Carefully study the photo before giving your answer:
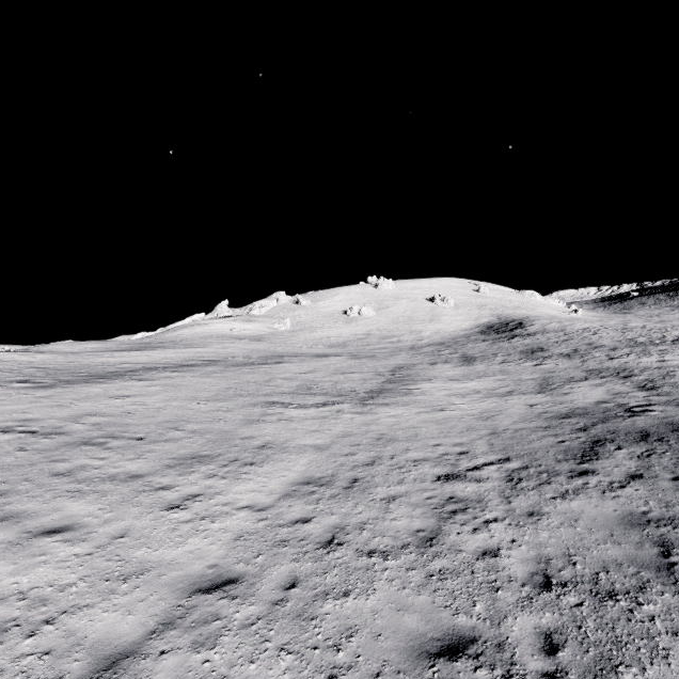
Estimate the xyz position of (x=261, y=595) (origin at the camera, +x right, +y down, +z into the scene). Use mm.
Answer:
(-1377, 4513, 5982)

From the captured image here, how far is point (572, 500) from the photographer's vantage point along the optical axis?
8.60 metres

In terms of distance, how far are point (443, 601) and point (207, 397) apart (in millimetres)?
15988

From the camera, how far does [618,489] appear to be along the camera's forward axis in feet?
29.2

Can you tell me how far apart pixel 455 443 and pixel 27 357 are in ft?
133

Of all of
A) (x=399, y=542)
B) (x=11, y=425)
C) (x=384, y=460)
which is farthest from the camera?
(x=11, y=425)

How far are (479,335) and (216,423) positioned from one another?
51.8 metres

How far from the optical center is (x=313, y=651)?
4927 mm

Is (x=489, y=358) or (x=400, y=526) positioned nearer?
(x=400, y=526)

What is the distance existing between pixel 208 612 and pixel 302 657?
6.02 feet

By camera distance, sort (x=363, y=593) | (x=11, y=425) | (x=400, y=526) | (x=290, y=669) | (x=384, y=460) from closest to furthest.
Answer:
(x=290, y=669) < (x=363, y=593) < (x=400, y=526) < (x=384, y=460) < (x=11, y=425)

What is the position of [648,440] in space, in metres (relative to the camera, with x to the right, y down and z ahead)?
(10.75, 3.54, 11.85)

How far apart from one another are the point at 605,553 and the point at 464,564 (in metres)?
2.78

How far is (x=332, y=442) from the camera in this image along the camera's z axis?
43.6 ft

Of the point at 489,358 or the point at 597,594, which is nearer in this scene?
the point at 597,594

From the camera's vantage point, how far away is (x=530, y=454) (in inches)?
455

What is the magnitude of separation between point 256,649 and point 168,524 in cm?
407

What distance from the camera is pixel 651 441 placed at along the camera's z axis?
11.7 metres

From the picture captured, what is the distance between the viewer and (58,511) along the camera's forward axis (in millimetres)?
8221

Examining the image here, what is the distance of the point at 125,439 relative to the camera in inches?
499

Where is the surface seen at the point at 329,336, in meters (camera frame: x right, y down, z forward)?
(-1.95, -0.34, 66.82)

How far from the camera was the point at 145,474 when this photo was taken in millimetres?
10190

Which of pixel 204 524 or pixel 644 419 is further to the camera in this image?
pixel 644 419
